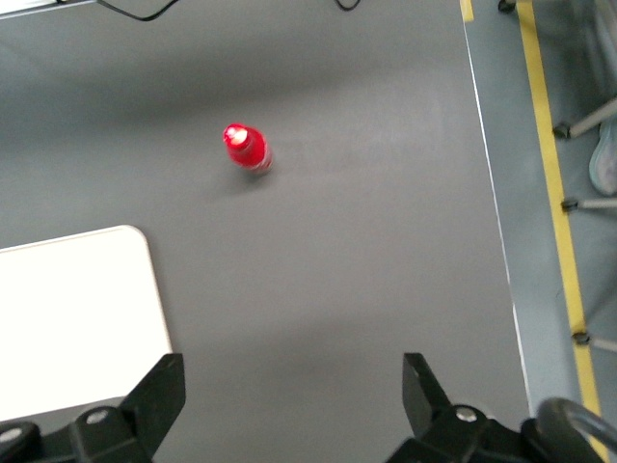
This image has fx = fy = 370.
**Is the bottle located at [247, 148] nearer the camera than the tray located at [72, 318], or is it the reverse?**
The bottle

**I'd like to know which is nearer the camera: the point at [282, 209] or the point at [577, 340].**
The point at [282, 209]

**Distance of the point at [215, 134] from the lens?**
58.5 centimeters

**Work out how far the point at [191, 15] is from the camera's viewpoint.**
57.5 centimeters

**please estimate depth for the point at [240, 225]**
59.3 centimeters

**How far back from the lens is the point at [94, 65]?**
57.4 centimeters

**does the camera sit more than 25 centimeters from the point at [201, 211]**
Yes

